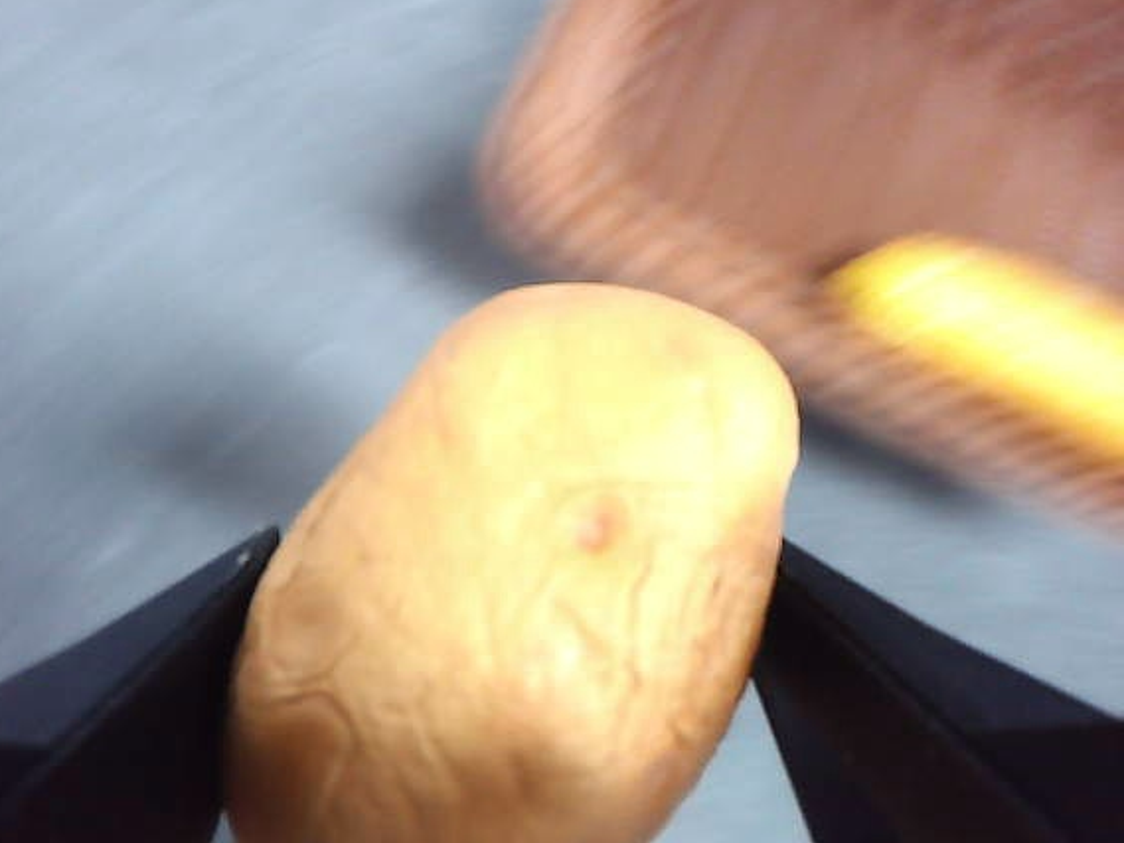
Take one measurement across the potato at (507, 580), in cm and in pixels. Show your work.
Actual span ~ 5.5 cm
Edge pixels: (283, 538), (761, 628)
Apparent span = sqrt((761 - 283)**2 + (628 - 538)**2) = 486 px
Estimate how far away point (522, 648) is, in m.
0.084
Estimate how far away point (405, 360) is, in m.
0.405
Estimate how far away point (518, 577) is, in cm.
8.7
